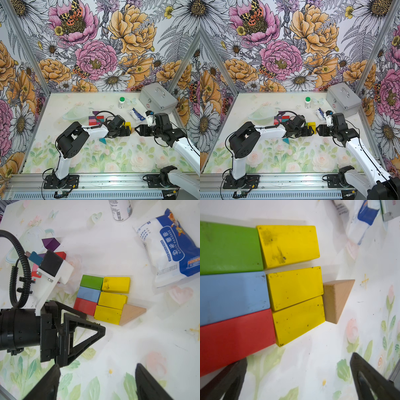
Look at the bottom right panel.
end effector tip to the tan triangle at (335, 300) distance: 6.5 cm
